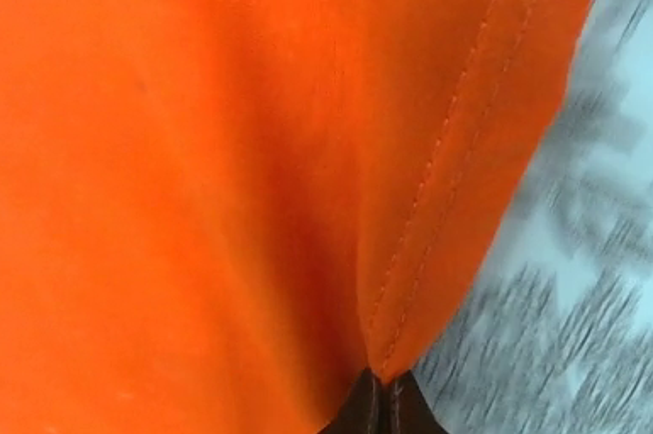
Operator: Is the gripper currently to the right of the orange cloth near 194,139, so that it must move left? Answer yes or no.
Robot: Yes
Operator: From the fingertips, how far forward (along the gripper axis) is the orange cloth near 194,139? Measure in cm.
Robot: Approximately 2.3 centimeters.
